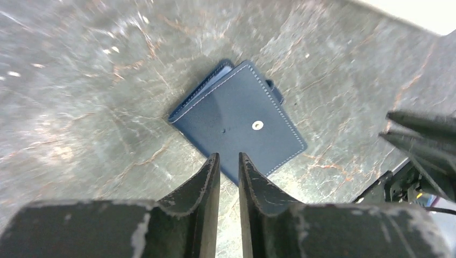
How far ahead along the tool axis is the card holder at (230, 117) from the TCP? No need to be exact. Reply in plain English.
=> The axial distance from the jaws to the card holder at (230, 117) is 2in.
